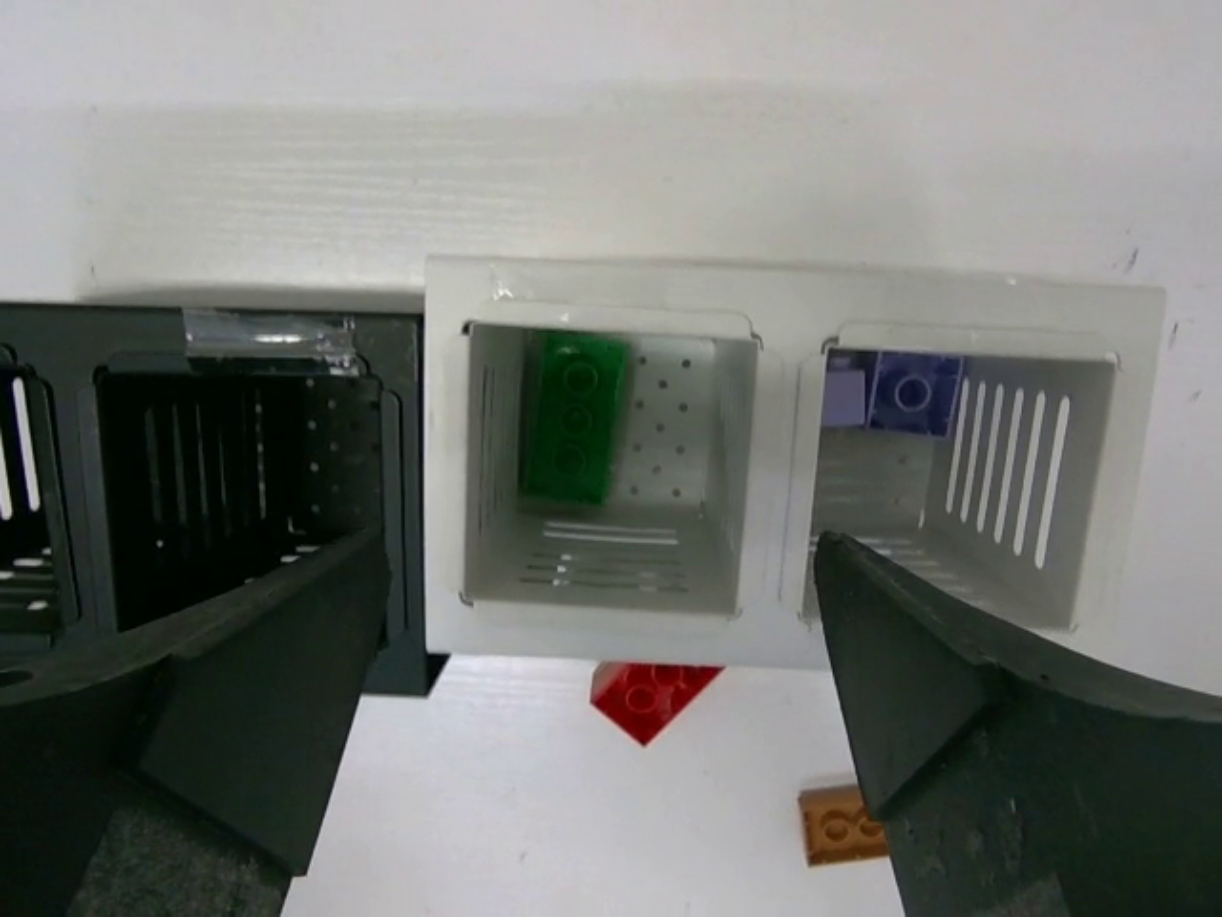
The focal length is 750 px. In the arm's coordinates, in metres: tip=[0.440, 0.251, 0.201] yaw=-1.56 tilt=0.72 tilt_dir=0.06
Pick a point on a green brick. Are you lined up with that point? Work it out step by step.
Green brick: pixel (583, 367)
Going straight down, the gripper lands at: (632, 443)
Error right in the picture ~ -0.019 m
Error up in the picture ~ 0.030 m
Picture right, in the arm's axes = (cos(yaw), sin(yaw)) = (cos(-1.56), sin(-1.56)) = (0.011, -1.000)
Picture up, in the arm's axes = (-sin(yaw), cos(yaw)) = (1.000, 0.011)
Move = error right * picture right + error up * picture up = -0.019 * (0.011, -1.000) + 0.030 * (1.000, 0.011) = (0.030, 0.019) m
Target = tip + move = (0.440, 0.251) + (0.030, 0.019) = (0.470, 0.270) m
Distance to move = sqrt(0.030**2 + 0.019**2) = 0.036 m
Lined up (within 0.02 m)? 0.036 >= 0.02, so no
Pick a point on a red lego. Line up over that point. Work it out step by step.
Red lego: pixel (642, 696)
Going straight down, the gripper lands at: (632, 443)
Error right in the picture ~ 0.004 m
Error up in the picture ~ -0.108 m
Picture right, in the arm's axes = (cos(yaw), sin(yaw)) = (cos(-1.56), sin(-1.56)) = (0.011, -1.000)
Picture up, in the arm's axes = (-sin(yaw), cos(yaw)) = (1.000, 0.011)
Move = error right * picture right + error up * picture up = 0.004 * (0.011, -1.000) + (-0.108) * (1.000, 0.011) = (-0.108, -0.005) m
Target = tip + move = (0.440, 0.251) + (-0.108, -0.005) = (0.332, 0.246) m
Distance to move = sqrt((-0.108)**2 + (-0.005)**2) = 0.108 m
Lined up to begin with (within 0.02 m)? 0.108 >= 0.02, so no
